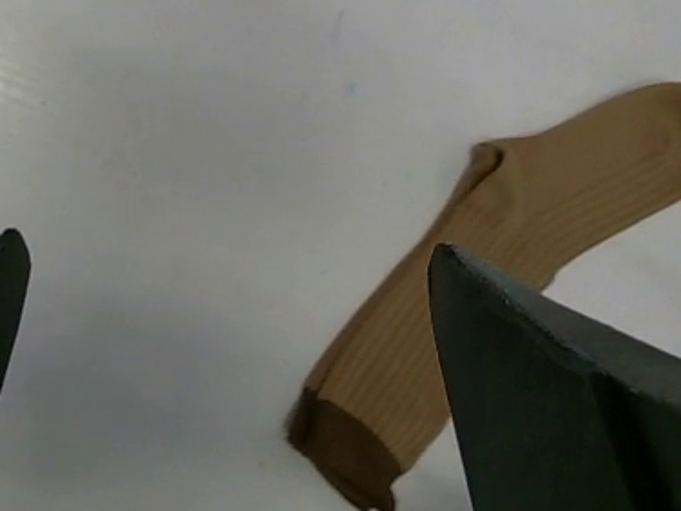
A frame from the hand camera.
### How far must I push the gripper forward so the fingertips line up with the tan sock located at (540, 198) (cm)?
Looks like 16.4 centimetres.

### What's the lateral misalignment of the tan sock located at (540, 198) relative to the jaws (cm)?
Something like 16.6 centimetres right.

